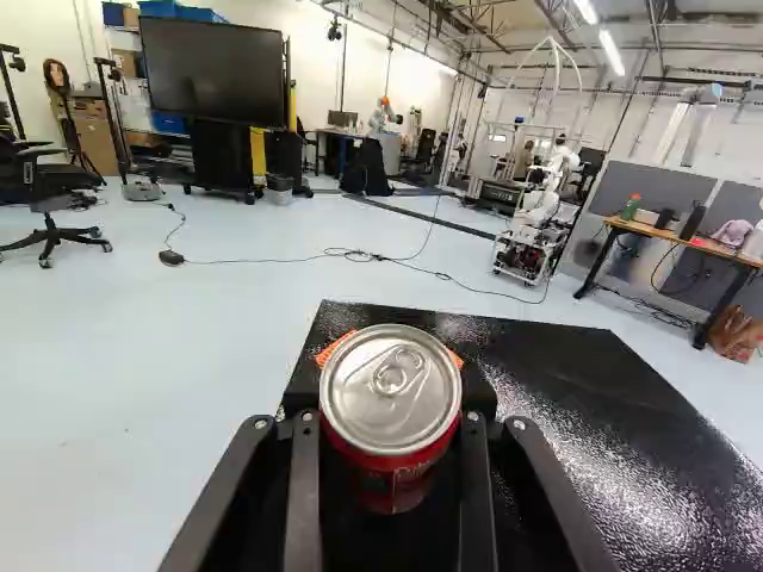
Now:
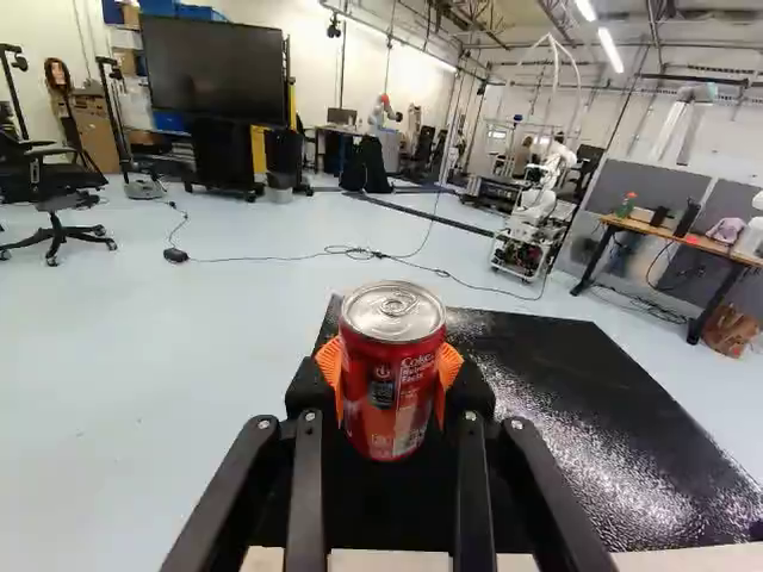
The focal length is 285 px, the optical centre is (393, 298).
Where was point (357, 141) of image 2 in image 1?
[357, 143]
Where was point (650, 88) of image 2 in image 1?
[651, 91]
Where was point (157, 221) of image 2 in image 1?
[155, 222]
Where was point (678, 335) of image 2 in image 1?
[684, 340]
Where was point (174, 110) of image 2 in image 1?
[174, 112]
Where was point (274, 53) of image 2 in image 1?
[274, 54]
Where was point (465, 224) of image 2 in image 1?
[466, 227]
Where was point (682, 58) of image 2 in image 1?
[683, 61]
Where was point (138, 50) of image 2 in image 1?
[138, 52]
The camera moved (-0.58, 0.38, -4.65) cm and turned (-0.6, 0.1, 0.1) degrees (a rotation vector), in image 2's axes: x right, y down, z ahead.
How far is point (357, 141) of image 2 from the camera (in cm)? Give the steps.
Same point in image 1: (357, 143)
Lens distortion: small
With the camera's turn undone = (357, 143) rotated by (0.6, -0.1, -0.1) degrees = (356, 139)
Disparity in y = 139 - 141 = -2 px, too small to triangulate
Depth ≈ 593.9 cm
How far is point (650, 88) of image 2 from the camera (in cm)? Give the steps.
Same point in image 1: (651, 91)
Lens distortion: too large to triangulate
Depth ≈ 579.8 cm
